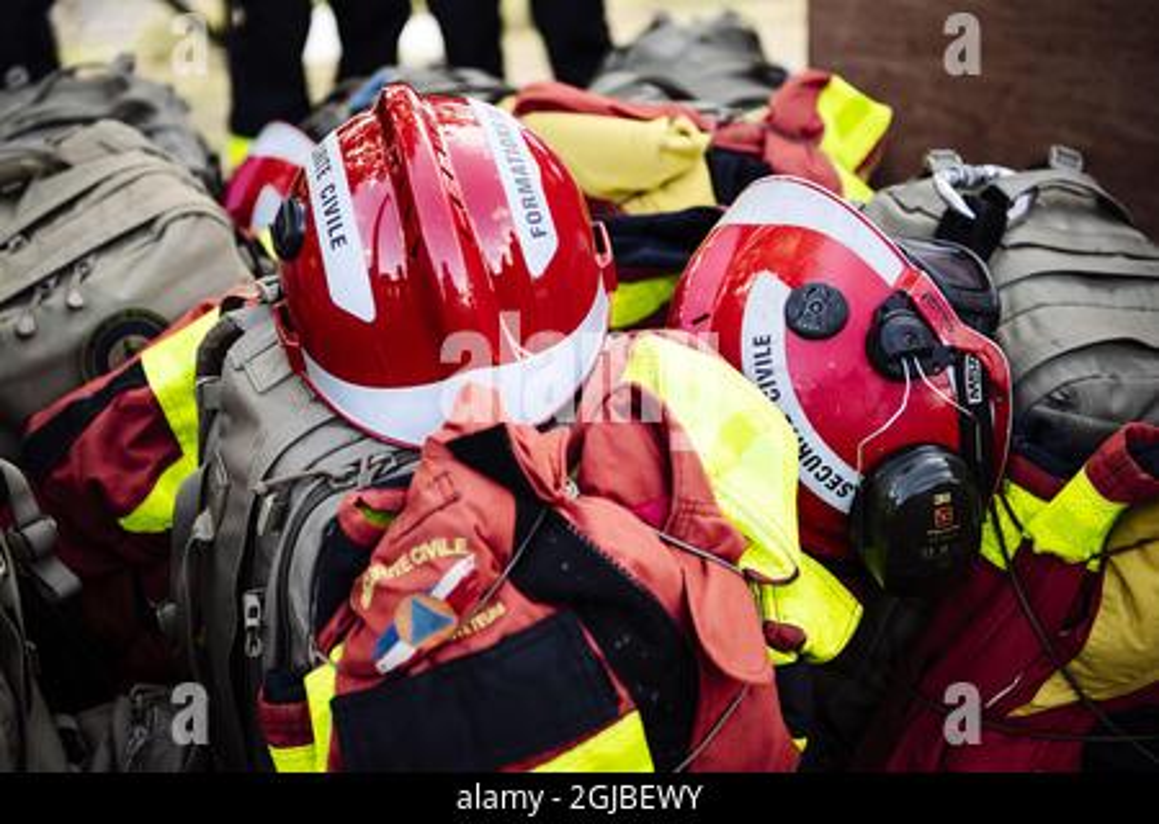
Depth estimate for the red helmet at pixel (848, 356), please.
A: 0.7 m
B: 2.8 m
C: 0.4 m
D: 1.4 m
D

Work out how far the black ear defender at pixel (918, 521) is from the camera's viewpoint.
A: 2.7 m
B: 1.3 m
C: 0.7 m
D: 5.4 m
B

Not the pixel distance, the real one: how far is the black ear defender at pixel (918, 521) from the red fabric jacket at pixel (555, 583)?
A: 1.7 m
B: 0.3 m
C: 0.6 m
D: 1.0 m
B

